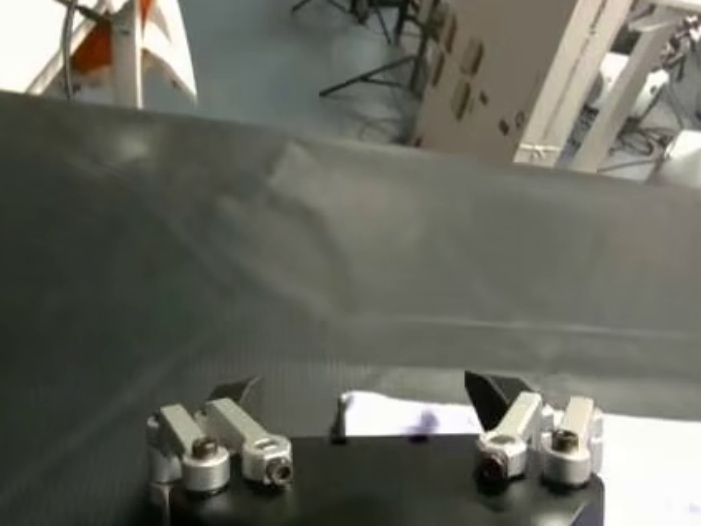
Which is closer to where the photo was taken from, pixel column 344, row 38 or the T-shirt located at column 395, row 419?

the T-shirt located at column 395, row 419

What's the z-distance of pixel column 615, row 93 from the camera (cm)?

139.1 cm

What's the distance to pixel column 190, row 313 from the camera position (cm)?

25.6 cm

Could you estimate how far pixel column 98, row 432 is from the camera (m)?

0.206 m

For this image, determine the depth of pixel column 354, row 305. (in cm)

28.1 cm

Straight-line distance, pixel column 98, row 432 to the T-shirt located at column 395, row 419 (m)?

0.119 m

